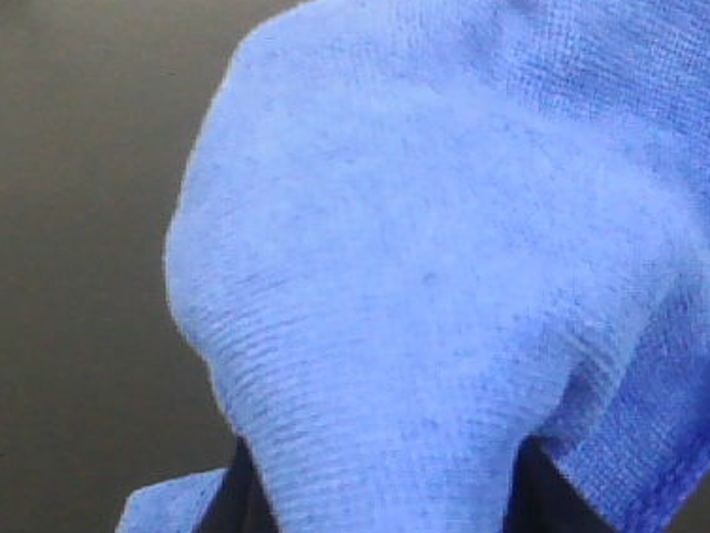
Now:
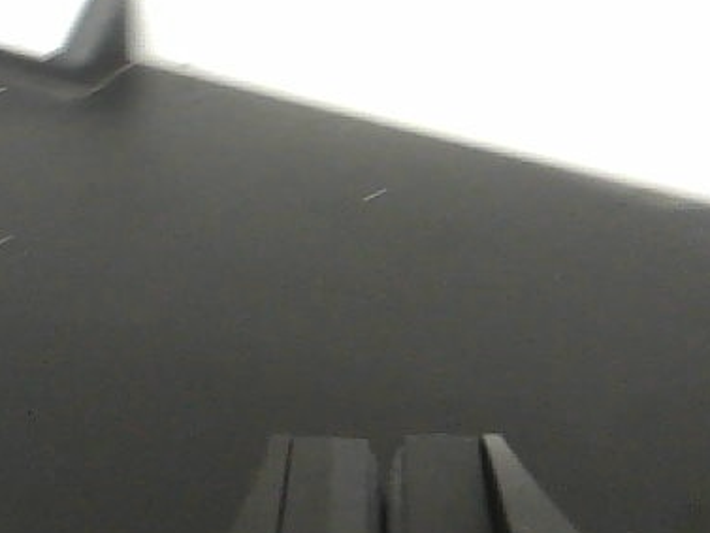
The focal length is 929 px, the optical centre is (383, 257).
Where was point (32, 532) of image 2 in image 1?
[13, 389]
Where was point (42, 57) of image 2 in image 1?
out of view
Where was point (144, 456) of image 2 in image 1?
[109, 303]
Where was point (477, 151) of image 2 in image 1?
out of view
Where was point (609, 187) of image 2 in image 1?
out of view
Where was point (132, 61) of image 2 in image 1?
out of view
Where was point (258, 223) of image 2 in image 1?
[179, 68]
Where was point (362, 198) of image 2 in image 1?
hidden
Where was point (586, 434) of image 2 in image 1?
hidden
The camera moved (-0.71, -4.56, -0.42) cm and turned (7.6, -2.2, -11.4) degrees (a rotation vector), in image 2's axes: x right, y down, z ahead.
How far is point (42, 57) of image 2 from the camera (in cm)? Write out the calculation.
Same point in image 1: out of view, so can't triangulate
Estimated depth ~ 81.7 cm
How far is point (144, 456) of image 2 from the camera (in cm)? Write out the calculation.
Same point in image 1: (109, 303)
Lens distortion: small
Corrected for the turn = (109, 303) rotated by (-7.6, 2.2, 11.4) degrees = (128, 374)
Disparity in y = 374 - 456 = -82 px
Pixels from centre = 374 - 257 = 117 px
Depth = (focal length * move down - pixels from centre * move ahead) / disparity = (929 * (-4.56) - 117 * (-0.42)) / (-82) = (-4236.24 - (-49.14)) / (-82) = -4187.1 / (-82) = 51.1 cm
